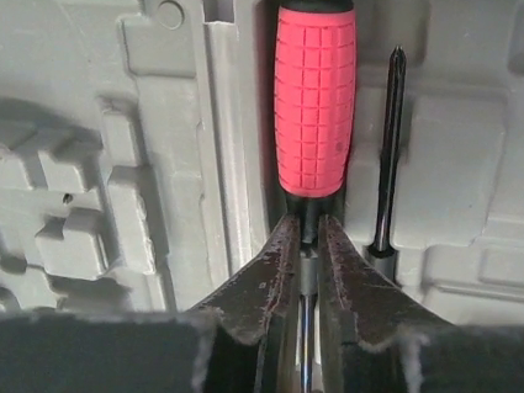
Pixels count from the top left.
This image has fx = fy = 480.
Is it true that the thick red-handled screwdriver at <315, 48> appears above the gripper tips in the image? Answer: yes
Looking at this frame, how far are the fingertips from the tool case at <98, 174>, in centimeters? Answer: 7.9
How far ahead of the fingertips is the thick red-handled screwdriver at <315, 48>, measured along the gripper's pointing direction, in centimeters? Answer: 1.8
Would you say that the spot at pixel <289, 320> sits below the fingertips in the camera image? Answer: yes
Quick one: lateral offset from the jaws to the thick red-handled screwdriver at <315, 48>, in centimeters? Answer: right 0.2
